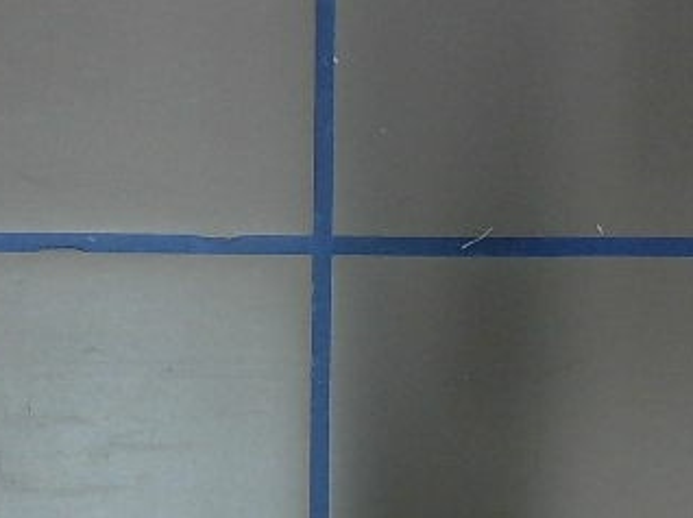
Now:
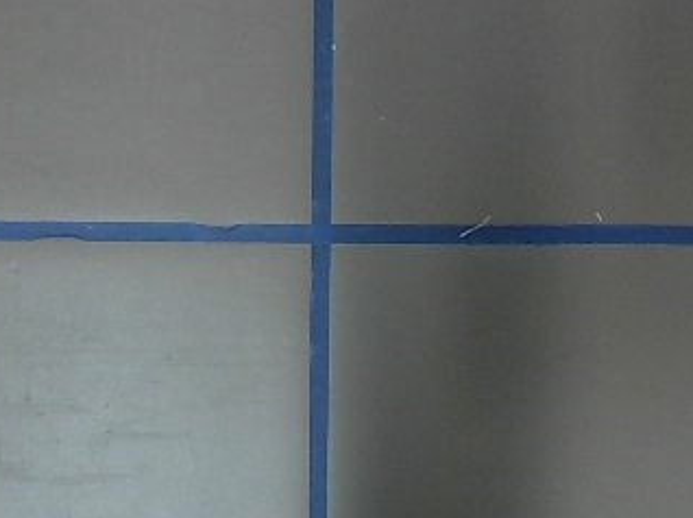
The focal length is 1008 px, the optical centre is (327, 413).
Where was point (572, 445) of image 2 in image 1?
[573, 456]
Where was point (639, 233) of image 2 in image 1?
[640, 246]
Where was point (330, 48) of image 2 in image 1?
[331, 61]
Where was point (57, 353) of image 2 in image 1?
[59, 365]
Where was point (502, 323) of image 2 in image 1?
[503, 335]
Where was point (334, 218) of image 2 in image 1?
[335, 230]
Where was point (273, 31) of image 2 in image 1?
[275, 44]
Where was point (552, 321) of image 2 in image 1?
[553, 332]
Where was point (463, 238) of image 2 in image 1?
[464, 250]
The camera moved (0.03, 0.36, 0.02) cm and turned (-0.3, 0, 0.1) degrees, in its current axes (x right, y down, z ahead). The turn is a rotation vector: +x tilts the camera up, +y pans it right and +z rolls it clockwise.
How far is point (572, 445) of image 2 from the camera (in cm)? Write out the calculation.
Match in image 1: (573, 456)
Lens distortion: small
With the camera's turn undone = (573, 456) rotated by (0.3, 0, -0.1) degrees = (573, 450)
Disparity in y = 450 - 445 = 5 px, too small to triangulate
Depth ≈ 53.9 cm
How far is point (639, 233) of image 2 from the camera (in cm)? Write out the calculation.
Match in image 1: (640, 246)
Lens distortion: small
With the camera's turn undone = (640, 246) rotated by (0.3, 0, -0.1) degrees = (640, 240)
Disparity in y = 240 - 233 = 7 px, too small to triangulate
Depth ≈ 52.5 cm
